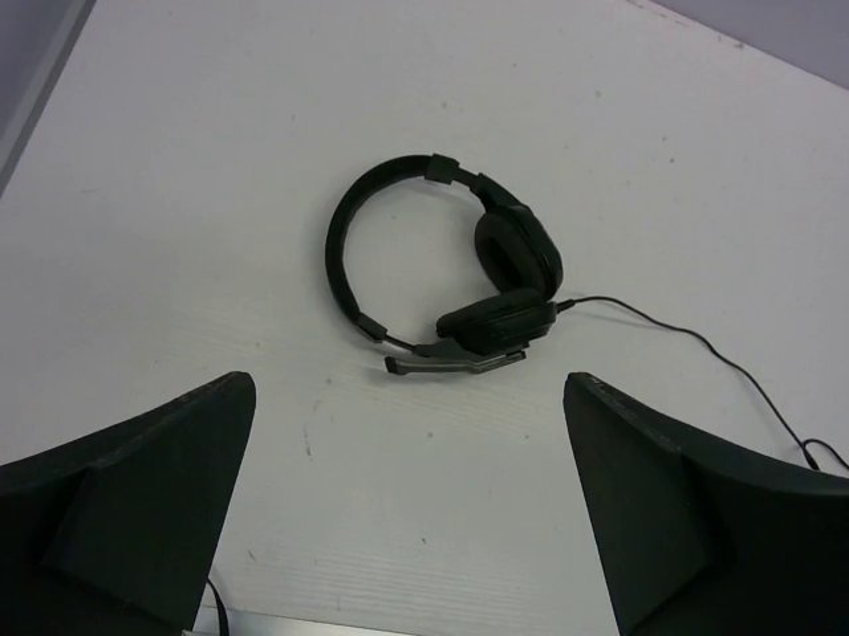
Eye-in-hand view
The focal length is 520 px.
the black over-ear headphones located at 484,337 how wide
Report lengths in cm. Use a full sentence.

The span of the black over-ear headphones located at 484,337 from edge to edge is 16.3 cm.

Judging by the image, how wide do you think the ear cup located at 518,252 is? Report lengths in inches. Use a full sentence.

For the ear cup located at 518,252, the width is 2.5 in.

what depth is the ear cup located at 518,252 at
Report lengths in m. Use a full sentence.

The camera sees the ear cup located at 518,252 at a depth of 0.409 m.

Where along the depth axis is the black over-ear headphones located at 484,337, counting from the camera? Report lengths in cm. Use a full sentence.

Relative to the camera, the black over-ear headphones located at 484,337 sits at a depth of 38.6 cm.

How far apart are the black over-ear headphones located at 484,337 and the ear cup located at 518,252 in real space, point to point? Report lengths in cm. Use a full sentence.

The real-world distance between the black over-ear headphones located at 484,337 and the ear cup located at 518,252 is approximately 7.6 cm.

